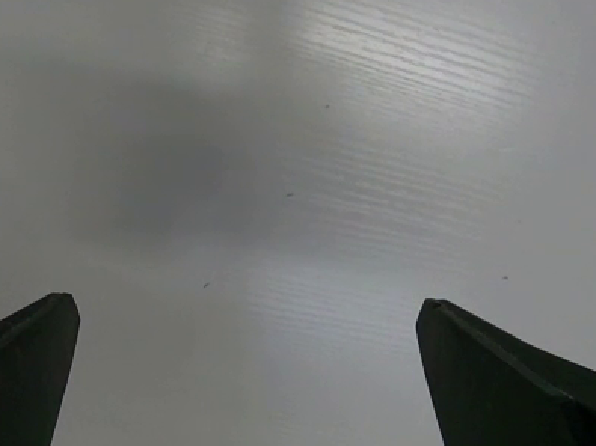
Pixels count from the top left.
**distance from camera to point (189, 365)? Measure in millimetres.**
336 mm

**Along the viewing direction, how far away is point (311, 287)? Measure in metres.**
0.324 m

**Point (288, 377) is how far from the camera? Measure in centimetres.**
34.1 cm

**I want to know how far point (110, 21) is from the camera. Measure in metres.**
0.275 m

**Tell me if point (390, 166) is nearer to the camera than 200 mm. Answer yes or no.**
no

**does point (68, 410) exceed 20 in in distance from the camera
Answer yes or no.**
no

